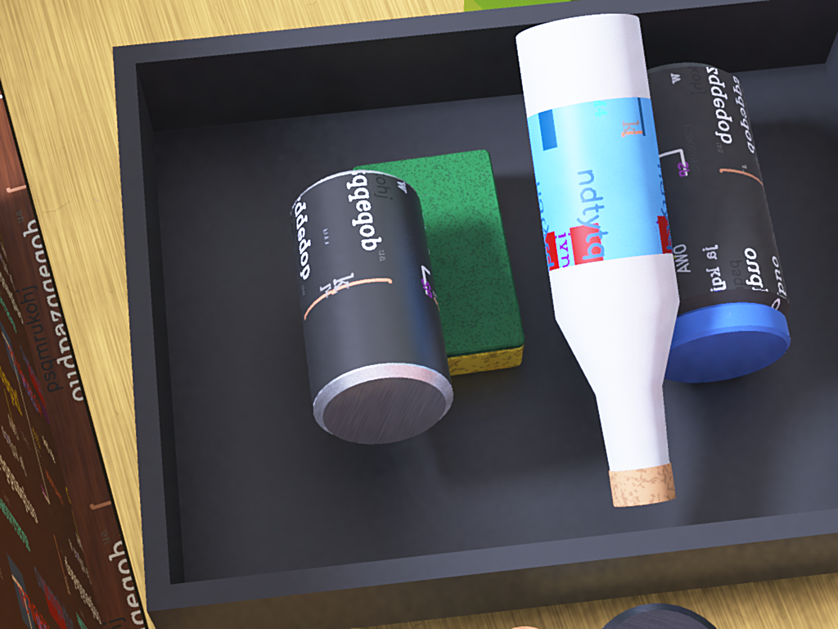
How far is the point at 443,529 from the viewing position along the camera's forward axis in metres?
0.93

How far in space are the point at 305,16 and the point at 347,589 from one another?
36.2cm

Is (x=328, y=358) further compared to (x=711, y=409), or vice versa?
(x=711, y=409)

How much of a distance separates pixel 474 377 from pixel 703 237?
5.57 inches

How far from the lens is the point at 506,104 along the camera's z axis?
102.9cm

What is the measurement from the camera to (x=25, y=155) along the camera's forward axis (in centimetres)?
101.8

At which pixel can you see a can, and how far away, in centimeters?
(369,309), 85.7 centimeters

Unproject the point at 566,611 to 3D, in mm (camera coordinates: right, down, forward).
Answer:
(73, 147, 918)

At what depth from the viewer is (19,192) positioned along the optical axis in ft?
6.65

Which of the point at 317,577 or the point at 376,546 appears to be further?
the point at 376,546

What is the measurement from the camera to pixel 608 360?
87.4cm

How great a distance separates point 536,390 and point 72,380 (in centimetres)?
106.7

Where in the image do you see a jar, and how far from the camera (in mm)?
(716,228), 914 mm

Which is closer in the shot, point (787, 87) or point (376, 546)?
point (376, 546)

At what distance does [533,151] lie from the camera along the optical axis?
89.4 centimetres

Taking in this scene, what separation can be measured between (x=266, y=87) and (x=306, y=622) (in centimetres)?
28.9

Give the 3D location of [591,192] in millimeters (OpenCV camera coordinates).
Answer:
(81, -57, 867)

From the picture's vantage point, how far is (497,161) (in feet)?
3.33

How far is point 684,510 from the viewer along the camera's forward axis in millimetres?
936
